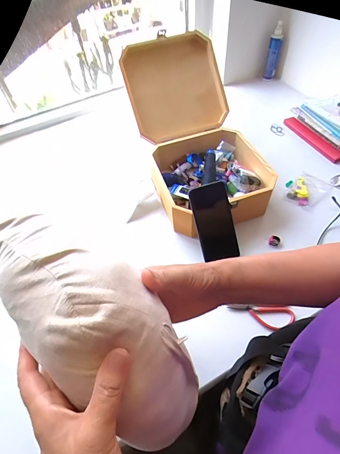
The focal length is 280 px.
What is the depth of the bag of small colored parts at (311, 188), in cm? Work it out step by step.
Opposite edges: (287, 182), (323, 198)
Actual span ≈ 9.7 cm
Span in the image = √((323 − 287)² + (198 − 182)²) = 39 px
Depth = focal length × actual span ÷ span in the image = 280 × 9.7 ÷ 39 = 69.6 cm
